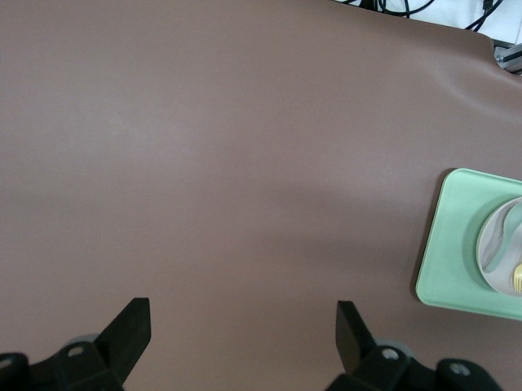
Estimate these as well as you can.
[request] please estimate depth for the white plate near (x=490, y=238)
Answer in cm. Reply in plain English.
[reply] From the lens, the white plate near (x=490, y=238) is about 59.0 centimeters away.
